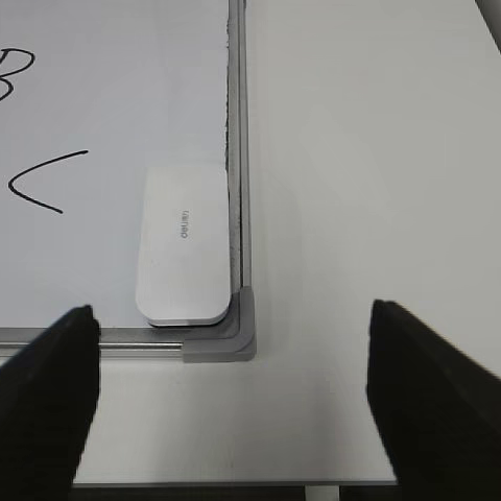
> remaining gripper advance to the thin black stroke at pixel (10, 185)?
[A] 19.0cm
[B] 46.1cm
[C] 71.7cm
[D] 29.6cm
[D] 29.6cm
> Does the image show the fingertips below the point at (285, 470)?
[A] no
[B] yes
[A] no
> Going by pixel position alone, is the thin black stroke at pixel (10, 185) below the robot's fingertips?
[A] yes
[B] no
[B] no
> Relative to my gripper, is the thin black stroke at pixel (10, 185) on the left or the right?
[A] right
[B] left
[B] left
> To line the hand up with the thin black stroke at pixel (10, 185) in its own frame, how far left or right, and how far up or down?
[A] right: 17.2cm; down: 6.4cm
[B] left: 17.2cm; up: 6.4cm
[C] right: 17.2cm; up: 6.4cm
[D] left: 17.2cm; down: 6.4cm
[D] left: 17.2cm; down: 6.4cm
